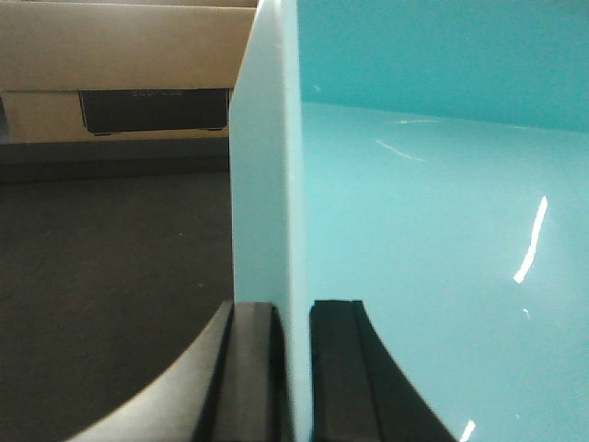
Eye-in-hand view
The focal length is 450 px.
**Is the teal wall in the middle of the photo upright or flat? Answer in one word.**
Upright

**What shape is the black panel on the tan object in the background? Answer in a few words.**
A wide rectangle

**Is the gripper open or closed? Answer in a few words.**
Slightly open, almost closed

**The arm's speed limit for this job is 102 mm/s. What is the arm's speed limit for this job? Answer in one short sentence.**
The arm's speed limit is 102 mm/s.

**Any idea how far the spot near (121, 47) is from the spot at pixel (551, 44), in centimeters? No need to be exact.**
about 63 centimetres

